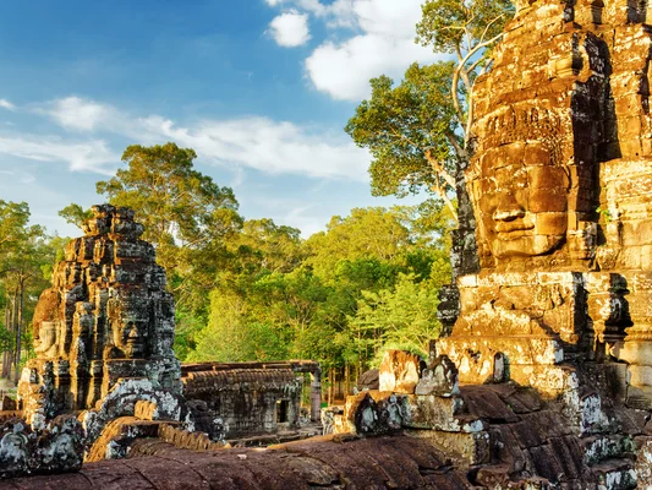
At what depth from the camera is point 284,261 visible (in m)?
53.3

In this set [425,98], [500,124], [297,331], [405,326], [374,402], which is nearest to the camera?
[374,402]

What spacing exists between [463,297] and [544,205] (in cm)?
119

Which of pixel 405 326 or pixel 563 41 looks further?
pixel 405 326

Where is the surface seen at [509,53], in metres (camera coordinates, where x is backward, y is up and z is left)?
(-6.54, 1.93, -1.85)

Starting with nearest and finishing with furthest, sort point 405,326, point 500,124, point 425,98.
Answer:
point 500,124 → point 425,98 → point 405,326

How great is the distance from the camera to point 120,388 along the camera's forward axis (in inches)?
371

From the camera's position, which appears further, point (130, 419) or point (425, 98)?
point (425, 98)

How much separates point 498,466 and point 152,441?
11.9 ft

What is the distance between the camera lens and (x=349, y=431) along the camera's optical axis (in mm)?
4066

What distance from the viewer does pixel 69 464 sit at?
285 centimetres

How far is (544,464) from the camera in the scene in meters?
4.51

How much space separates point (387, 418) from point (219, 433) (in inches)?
254

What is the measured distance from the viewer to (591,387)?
5322 millimetres

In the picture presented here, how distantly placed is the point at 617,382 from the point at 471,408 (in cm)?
187

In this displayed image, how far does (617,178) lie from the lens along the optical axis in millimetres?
5720

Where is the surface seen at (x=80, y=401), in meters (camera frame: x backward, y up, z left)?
(-10.93, -2.63, 4.15)

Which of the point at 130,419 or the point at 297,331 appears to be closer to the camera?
the point at 130,419

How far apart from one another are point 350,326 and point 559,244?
25.5 meters

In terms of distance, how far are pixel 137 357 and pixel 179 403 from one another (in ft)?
8.22

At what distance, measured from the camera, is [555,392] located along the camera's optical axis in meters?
5.05

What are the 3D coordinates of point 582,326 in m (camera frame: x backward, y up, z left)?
(-5.53, -0.69, -2.19)

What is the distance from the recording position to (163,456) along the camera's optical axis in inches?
137
